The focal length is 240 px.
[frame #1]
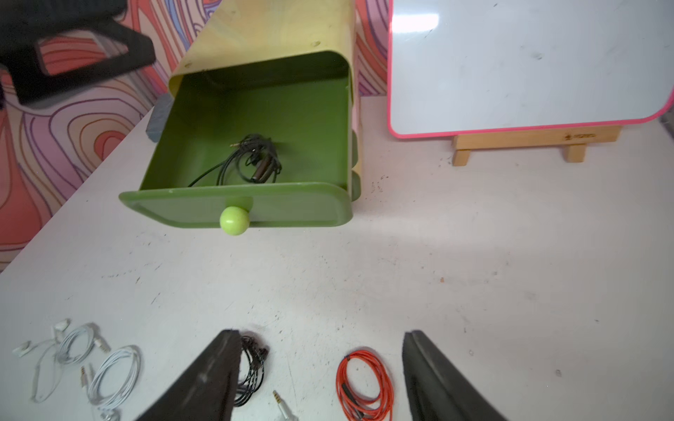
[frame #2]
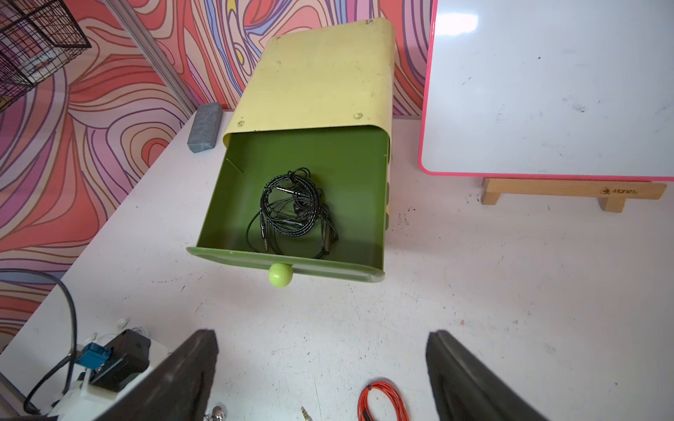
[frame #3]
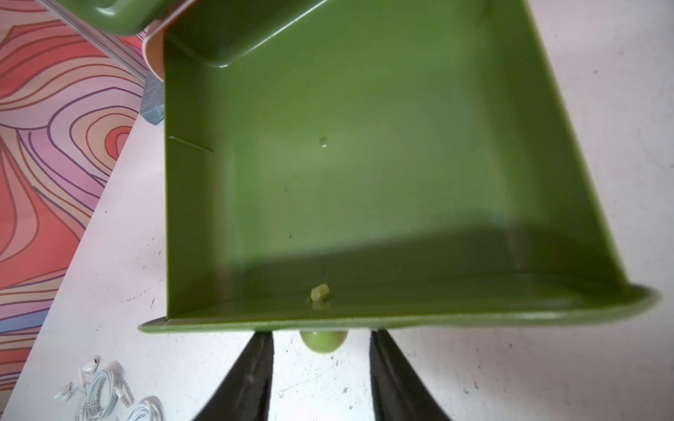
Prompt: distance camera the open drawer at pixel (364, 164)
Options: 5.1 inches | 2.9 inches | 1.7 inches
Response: 5.1 inches

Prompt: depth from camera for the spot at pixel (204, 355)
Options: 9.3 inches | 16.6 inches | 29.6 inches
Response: 9.3 inches

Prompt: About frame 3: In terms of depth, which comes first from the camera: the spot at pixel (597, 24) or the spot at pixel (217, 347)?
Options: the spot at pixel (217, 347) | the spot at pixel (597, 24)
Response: the spot at pixel (597, 24)

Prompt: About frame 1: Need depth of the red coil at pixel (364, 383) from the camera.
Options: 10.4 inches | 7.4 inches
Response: 10.4 inches

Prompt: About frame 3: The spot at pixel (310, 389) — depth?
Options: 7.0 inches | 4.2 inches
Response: 7.0 inches

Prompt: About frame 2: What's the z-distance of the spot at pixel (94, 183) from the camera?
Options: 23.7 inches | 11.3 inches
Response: 23.7 inches

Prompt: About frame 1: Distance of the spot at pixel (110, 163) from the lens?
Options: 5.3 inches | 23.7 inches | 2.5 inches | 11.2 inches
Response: 23.7 inches

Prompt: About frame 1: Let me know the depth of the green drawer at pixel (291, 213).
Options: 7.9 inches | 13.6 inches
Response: 7.9 inches

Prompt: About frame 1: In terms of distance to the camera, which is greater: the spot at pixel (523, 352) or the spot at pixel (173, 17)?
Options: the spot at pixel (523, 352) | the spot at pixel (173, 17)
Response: the spot at pixel (173, 17)

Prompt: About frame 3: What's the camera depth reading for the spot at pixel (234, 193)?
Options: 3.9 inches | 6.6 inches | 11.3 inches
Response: 6.6 inches

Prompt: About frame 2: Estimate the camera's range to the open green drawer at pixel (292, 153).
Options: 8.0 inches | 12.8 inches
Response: 12.8 inches

